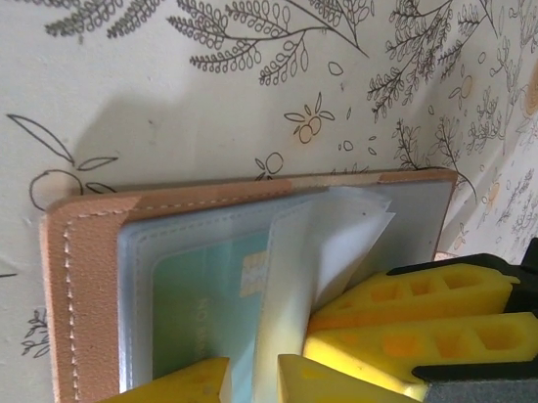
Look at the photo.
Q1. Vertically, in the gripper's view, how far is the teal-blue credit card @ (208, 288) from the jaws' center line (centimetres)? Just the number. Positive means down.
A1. -2.3

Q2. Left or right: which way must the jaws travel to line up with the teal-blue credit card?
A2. left

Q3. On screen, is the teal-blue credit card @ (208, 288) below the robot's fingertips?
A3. no

